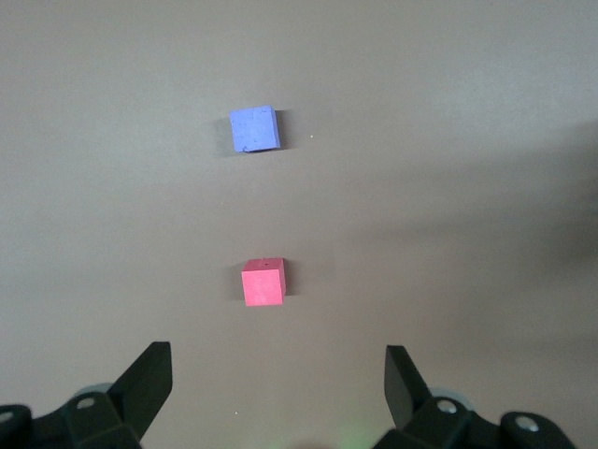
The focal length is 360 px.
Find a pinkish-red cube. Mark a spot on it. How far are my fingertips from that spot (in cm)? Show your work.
Where the fingertips would meet: pixel (279, 365), depth ≈ 16.4 cm
Pinkish-red cube: pixel (263, 282), depth ≈ 57.1 cm
Forward = object depth - fingertip depth = 57.1 - 16.4 = 40.7 cm
Right of the fingertips ≈ -4.9 cm
Down from the fingertips ≈ 2.2 cm
Total distance = √(forward² + right² + down²) = √(40.7² + (-4.9)² + 2.2²) = 41.1 cm
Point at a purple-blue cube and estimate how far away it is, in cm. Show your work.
Location: (254, 128)
Edges: (232, 133), (276, 126)
Apparent size = √((276 - 232)² + (133 - 126)²) = 45 px
Actual size ≈ 6.5 cm
Distance = focal length × actual size / apparent size = 360 × 6.5 / 45 = 52.0 cm
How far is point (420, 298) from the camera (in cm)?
62.5
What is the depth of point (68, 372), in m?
0.688
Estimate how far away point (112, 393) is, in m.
0.116
